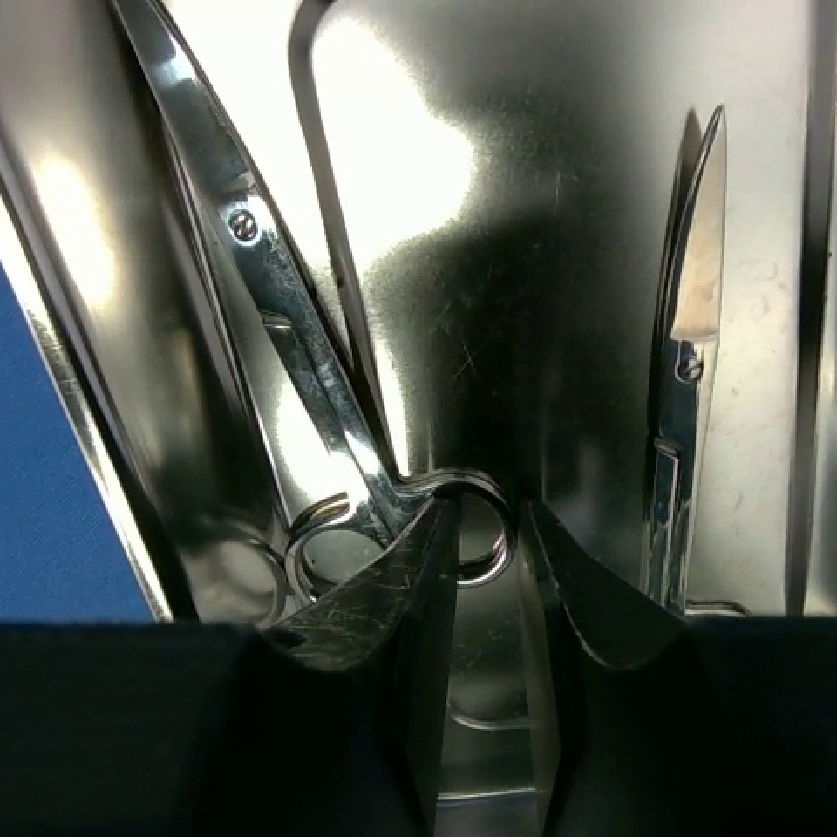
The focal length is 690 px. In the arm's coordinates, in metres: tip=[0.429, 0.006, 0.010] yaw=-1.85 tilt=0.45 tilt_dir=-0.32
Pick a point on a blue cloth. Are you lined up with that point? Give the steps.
Blue cloth: at (25, 539)
Going straight down, the gripper lands at: (474, 502)
Error right in the image ≈ -0.099 m
Error up in the image ≈ -0.010 m
Image right, in the arm's axes = (cos(yaw), sin(yaw)) = (cos(-1.85), sin(-1.85)) = (-0.276, -0.961)
Image up, in the arm's axes = (-sin(yaw), cos(yaw)) = (0.961, -0.276)
Move = error right · image right + error up · image up = -0.099 · (-0.276, -0.961) + (-0.010) · (0.961, -0.276) = (0.018, 0.098) m
Goal = tip + move = (0.429, 0.006) + (0.018, 0.098) = (0.447, 0.104) m
Distance to move = √(0.018² + 0.098²) = 0.100 m
Lined up (within 0.02 m)? 0.100 ≥ 0.02, so no
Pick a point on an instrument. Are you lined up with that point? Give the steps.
Instrument: at (370, 504)
Going straight down, the gripper lands at: (474, 502)
Error right in the image ≈ -0.021 m
Error up in the image ≈ 0.001 m
Image right, in the arm's axes = (cos(yaw), sin(yaw)) = (cos(-1.85), sin(-1.85)) = (-0.276, -0.961)
Image up, in the arm's axes = (-sin(yaw), cos(yaw)) = (0.961, -0.276)
Move = error right · image right + error up · image up = -0.021 · (-0.276, -0.961) + 0.001 · (0.961, -0.276) = (0.007, 0.020) m
Goal = tip + move = (0.429, 0.006) + (0.007, 0.020) = (0.436, 0.026) m
Distance to move = √(0.007² + 0.020²) = 0.021 m
Lined up (within 0.02 m)? 0.021 ≥ 0.02, so no
